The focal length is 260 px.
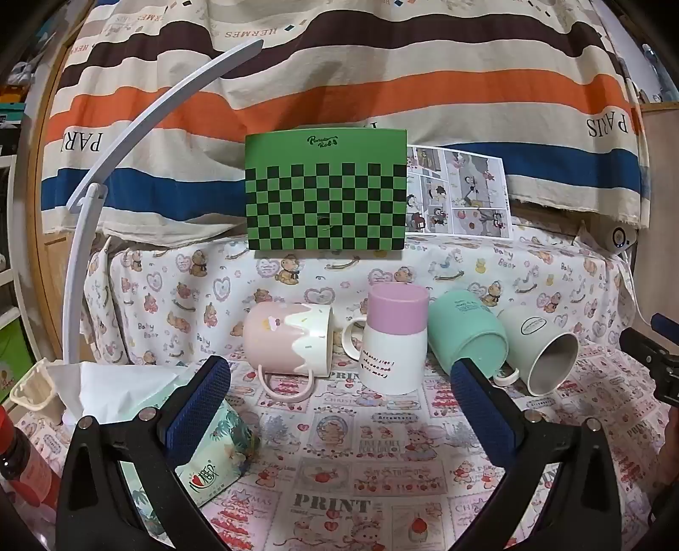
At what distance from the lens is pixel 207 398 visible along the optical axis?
0.272ft

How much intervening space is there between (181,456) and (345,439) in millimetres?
173

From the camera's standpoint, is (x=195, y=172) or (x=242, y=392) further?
(x=195, y=172)

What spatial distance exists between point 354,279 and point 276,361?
127mm

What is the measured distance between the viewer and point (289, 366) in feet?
0.854

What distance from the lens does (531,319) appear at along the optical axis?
24.8 cm

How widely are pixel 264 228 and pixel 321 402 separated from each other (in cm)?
19.6

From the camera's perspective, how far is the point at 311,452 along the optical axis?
0.185m

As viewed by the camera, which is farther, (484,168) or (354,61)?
(484,168)

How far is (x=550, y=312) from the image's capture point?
1.027ft

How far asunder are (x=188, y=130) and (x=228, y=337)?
294 millimetres

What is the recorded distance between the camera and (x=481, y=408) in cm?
7.5

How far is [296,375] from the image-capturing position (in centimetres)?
28.0

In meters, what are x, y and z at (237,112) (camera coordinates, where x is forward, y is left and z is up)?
(0.294, 0.143, 0.244)

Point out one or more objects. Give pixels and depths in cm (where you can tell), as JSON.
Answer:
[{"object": "pale grey cup", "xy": [541, 346], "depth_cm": 20.7}, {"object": "green checkered box", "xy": [325, 190], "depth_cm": 25.9}, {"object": "comic sheet", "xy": [458, 193], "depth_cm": 37.8}, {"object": "red-capped bottle", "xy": [21, 462]}, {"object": "tissue pack", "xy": [211, 449], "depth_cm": 13.8}, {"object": "teal cup", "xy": [467, 333], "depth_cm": 23.9}]

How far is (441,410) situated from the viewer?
22.6cm

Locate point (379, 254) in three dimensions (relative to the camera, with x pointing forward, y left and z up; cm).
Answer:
(29.6, -4.7, 3.3)

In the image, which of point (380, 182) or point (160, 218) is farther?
point (160, 218)
